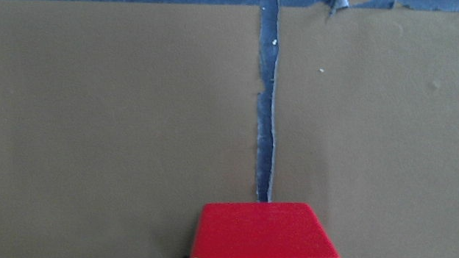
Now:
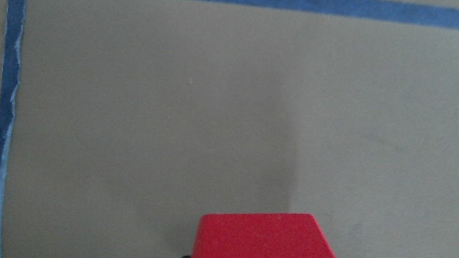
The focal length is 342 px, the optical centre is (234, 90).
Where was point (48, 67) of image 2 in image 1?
out of view
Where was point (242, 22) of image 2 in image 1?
out of view
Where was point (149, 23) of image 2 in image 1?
out of view
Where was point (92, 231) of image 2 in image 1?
out of view
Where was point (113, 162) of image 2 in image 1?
out of view
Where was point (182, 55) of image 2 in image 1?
out of view
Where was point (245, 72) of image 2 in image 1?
out of view
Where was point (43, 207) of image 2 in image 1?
out of view
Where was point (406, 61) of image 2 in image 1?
out of view
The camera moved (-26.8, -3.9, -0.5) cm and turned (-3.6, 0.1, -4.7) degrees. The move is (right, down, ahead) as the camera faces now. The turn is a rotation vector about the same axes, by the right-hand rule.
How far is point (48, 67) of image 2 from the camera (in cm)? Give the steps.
Match in image 1: out of view, so can't triangulate
Estimated depth ≈ 17.3 cm
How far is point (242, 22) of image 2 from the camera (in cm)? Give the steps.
Match in image 1: out of view, so can't triangulate
Estimated depth ≈ 17.2 cm
